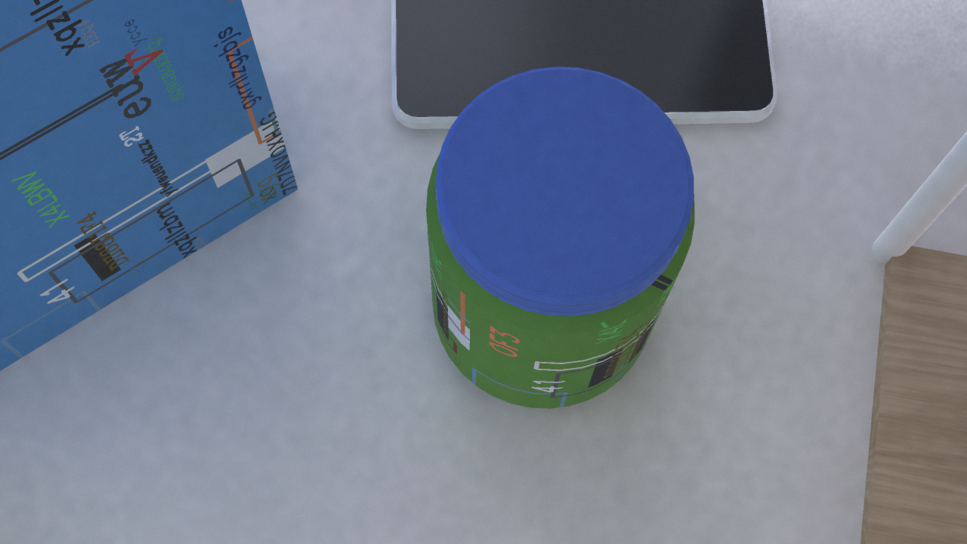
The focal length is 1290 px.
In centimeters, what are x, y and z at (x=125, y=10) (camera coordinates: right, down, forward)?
(-9.4, -6.9, 33.9)

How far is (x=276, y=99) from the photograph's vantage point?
0.508 meters

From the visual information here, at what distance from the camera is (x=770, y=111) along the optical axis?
1.654 ft

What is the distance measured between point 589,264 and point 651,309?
0.117ft

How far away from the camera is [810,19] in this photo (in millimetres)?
524

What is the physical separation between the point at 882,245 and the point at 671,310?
8.2cm

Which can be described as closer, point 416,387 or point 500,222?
point 500,222

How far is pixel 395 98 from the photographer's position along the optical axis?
49.9 centimetres

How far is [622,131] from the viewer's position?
37.6cm

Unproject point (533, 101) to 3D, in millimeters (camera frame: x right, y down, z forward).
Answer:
(15, -50, 379)

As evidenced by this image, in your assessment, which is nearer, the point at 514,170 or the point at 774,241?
the point at 514,170

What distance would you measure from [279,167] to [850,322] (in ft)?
0.717

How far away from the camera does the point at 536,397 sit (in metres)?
0.447

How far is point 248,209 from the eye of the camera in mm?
482

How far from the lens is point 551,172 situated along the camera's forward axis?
37.1 centimetres

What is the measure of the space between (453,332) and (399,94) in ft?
0.380

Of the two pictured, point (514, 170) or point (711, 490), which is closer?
point (514, 170)

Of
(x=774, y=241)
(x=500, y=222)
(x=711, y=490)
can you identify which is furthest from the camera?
(x=774, y=241)

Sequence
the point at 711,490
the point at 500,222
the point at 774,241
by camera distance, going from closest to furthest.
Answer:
the point at 500,222 < the point at 711,490 < the point at 774,241

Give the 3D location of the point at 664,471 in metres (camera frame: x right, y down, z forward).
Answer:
(0.065, 0.071, 0.460)

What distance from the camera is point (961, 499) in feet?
1.475

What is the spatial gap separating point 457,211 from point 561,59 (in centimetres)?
16.0

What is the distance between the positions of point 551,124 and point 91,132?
13.4cm
